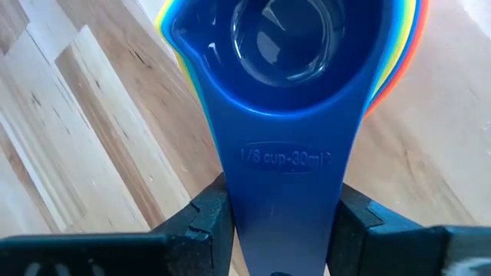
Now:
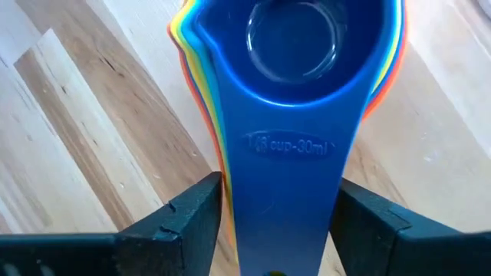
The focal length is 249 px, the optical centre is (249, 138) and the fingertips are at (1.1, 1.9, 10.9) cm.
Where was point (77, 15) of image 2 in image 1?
[109, 10]
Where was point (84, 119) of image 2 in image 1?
[115, 112]
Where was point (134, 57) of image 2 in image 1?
[161, 47]
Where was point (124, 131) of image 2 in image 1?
[153, 123]
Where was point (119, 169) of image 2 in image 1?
[148, 162]
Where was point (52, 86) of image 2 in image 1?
[87, 80]
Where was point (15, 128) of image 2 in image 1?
[56, 121]
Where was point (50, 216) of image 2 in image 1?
[85, 207]
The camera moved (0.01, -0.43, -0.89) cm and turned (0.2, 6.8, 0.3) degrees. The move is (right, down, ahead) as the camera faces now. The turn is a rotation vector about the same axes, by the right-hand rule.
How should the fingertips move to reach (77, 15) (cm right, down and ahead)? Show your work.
Same point in image 1: (109, 10)
Lens distortion: small
Without the rotation = (109, 10) rotated by (-0.2, -6.8, -0.3) degrees = (67, 2)
Parallax in y = 2 - 15 = -13 px
Pixels from centre = 2 - 138 = -136 px
Depth = (focal length * move down - pixels from centre * move ahead) / parallax = (249 * (-0.43) - (-136) * (-0.89)) / (-13) = (-107.07 - 121.04) / (-13) = -228.11 / (-13) = 17.5 cm
Right of the camera ~ -12.3 cm
Down from the camera ~ -8.8 cm
Offset = (right, down, depth) - fingertips = (-12.3, -8.8, 17.5) - (1.1, 1.9, 10.9) = (-13.4, -10.7, 6.6) cm
Is that point where the fingertips would close? no
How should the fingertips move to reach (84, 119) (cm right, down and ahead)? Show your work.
Same point in image 1: (115, 112)
Lens distortion: small, but there's too little parallax to triangulate reliably
Estimated depth ~ 17.6 cm
Right of the camera ~ -11.9 cm
Down from the camera ~ -1.4 cm
Offset = (right, down, depth) - fingertips = (-11.9, -1.4, 17.6) - (1.1, 1.9, 10.9) = (-13.0, -3.3, 6.7) cm
Is that point where the fingertips would close? no
